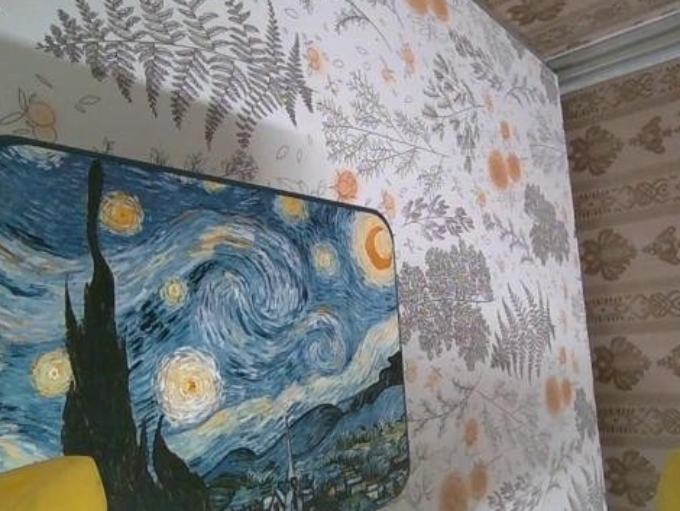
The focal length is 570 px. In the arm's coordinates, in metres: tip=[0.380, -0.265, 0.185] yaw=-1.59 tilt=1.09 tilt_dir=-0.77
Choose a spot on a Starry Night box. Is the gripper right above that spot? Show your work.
Starry Night box: pixel (184, 329)
Going straight down, the gripper lands at: (105, 459)
Error right in the image ≈ 0.020 m
Error up in the image ≈ 0.037 m
Image right, in the arm's axes = (cos(yaw), sin(yaw)) = (cos(-1.59), sin(-1.59)) = (-0.019, -1.000)
Image up, in the arm's axes = (-sin(yaw), cos(yaw)) = (1.000, -0.019)
Move = error right × image right + error up × image up = 0.020 × (-0.019, -1.000) + 0.037 × (1.000, -0.019) = (0.037, -0.021) m
New position = tip + move = (0.380, -0.265) + (0.037, -0.021) = (0.417, -0.286) m
Length of the move = √(0.037² + (-0.021)²) = 0.043 m
Lined up (within 0.02 m)? 0.043 ≥ 0.02, so no
